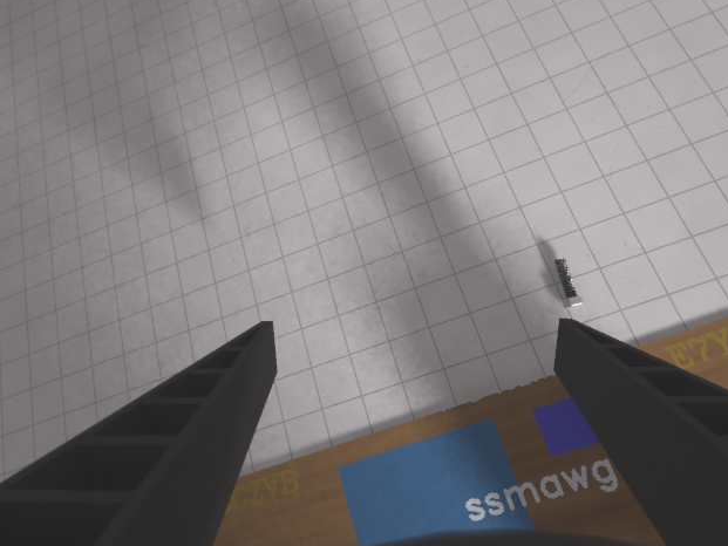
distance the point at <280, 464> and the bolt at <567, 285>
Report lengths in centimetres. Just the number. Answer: 12.5
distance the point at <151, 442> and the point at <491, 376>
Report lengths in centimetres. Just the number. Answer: 11.8
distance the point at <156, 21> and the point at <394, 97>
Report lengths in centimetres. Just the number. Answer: 15.0
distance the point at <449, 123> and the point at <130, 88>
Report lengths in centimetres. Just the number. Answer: 17.2
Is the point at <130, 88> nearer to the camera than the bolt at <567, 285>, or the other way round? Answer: bolt at <567, 285>
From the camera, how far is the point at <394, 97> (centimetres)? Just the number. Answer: 20.1
